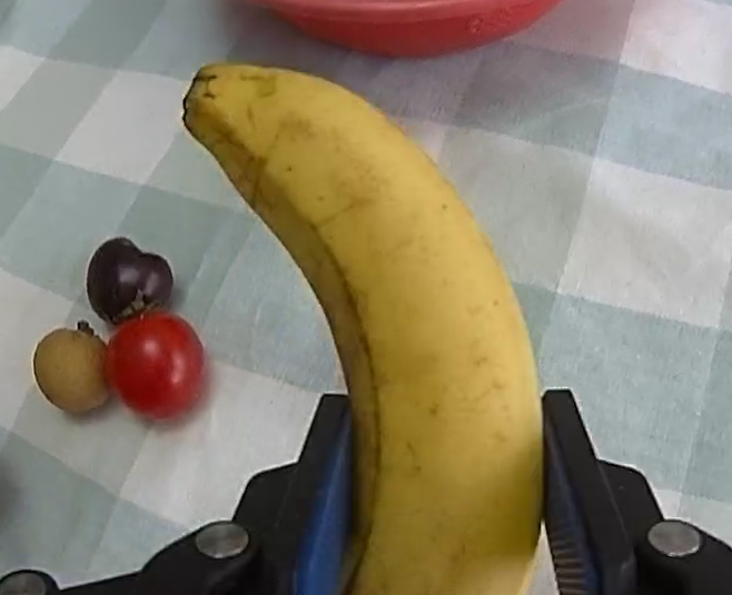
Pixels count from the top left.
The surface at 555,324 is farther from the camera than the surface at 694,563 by 13.3 cm.
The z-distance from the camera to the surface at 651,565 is 7.3 cm.
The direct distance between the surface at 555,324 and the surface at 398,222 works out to 11.0 cm.
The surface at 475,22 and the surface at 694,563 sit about 20.2 cm from each other.
